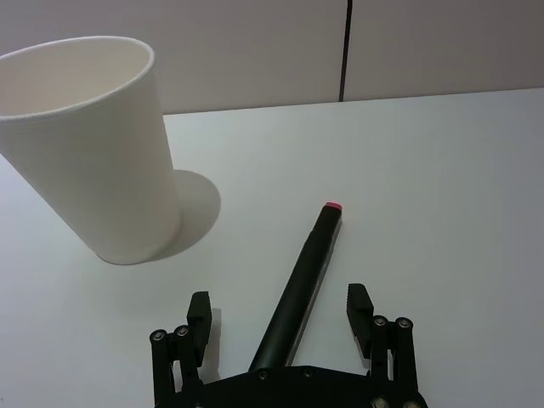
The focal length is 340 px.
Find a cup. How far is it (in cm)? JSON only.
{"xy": [83, 135], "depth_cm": 14.4}
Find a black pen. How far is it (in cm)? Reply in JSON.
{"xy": [278, 346], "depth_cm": 16.3}
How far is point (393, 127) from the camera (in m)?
0.317
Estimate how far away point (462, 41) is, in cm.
32.7
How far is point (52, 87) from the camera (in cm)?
19.3
